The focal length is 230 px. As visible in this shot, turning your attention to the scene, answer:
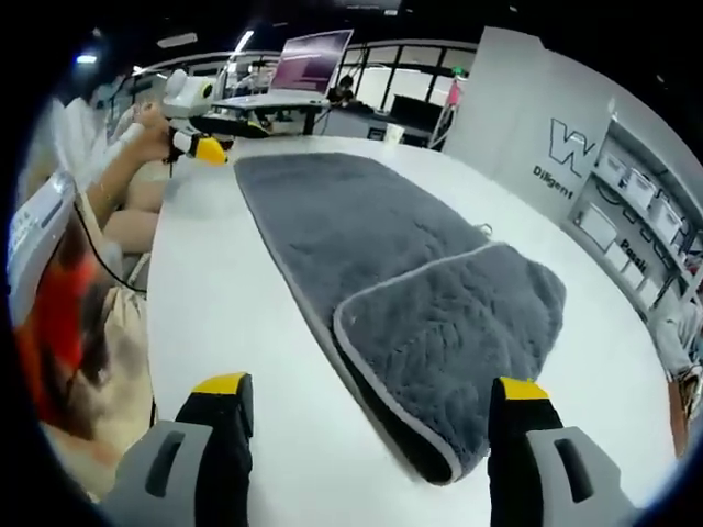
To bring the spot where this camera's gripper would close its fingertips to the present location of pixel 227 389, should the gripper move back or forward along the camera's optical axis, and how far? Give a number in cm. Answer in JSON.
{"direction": "back", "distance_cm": 4.9}

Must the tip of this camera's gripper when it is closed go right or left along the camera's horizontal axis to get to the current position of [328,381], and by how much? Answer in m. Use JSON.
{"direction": "left", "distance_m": 0.035}

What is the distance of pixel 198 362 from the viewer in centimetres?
11.9

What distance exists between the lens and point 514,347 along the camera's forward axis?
17.3 cm

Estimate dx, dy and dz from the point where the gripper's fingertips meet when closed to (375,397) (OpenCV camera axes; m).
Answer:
(-0.005, 0.024, 0.006)

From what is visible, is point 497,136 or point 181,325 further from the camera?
point 497,136

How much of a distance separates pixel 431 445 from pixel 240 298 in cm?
17.0

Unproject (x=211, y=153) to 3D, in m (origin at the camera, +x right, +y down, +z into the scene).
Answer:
(-0.175, -0.139, 0.196)

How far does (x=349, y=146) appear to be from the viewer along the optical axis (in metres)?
0.624

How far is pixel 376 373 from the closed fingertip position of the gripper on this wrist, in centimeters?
1.0

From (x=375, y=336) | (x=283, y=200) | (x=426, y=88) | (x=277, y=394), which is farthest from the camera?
(x=426, y=88)

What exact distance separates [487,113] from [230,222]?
9.440 feet

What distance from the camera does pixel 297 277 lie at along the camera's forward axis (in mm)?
193

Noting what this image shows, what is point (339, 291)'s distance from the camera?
0.191 m

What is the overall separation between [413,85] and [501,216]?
4.001m

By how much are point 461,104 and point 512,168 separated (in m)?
0.959

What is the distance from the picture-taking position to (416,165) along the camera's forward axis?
24.82 inches

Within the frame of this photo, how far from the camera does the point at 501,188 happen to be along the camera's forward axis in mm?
829

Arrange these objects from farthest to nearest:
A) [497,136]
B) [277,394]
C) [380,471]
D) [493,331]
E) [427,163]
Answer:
[497,136] > [427,163] > [493,331] > [277,394] > [380,471]

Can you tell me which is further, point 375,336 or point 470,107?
point 470,107

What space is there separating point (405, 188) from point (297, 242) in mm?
275

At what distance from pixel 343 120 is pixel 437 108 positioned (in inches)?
58.19

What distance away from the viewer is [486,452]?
9.9cm

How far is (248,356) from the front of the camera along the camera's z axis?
0.136 m

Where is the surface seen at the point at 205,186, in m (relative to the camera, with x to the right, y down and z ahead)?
(-0.256, -0.142, 0.290)

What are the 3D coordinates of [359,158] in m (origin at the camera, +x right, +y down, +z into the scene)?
(-0.012, -0.278, 0.510)

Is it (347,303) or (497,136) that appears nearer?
(347,303)
